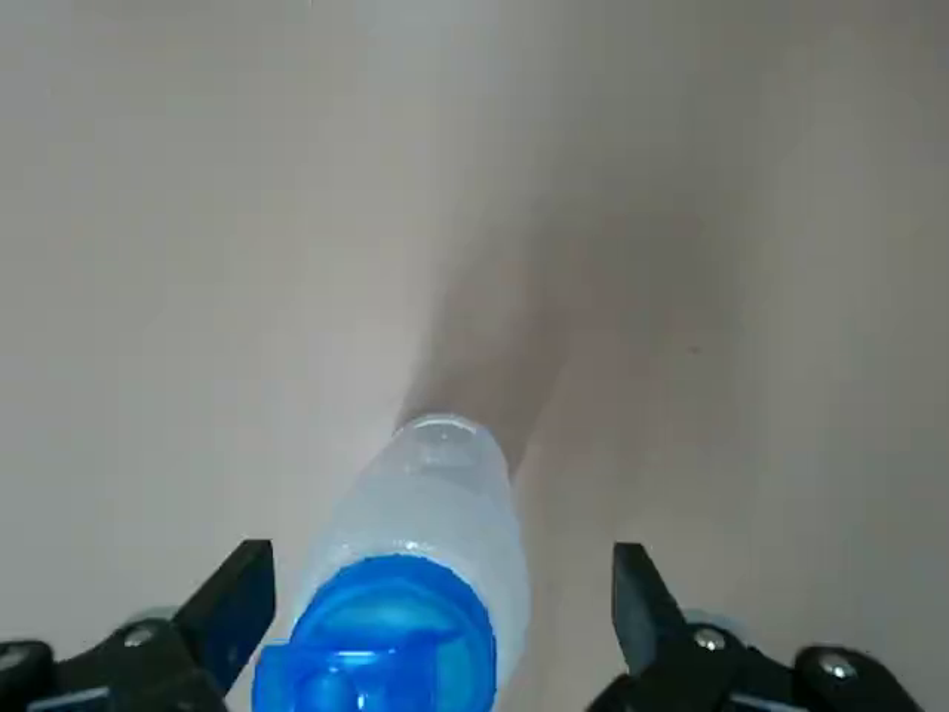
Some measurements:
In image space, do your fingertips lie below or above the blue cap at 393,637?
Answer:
Above.
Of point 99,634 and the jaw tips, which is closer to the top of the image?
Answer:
The jaw tips.
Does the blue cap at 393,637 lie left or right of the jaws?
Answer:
Left.
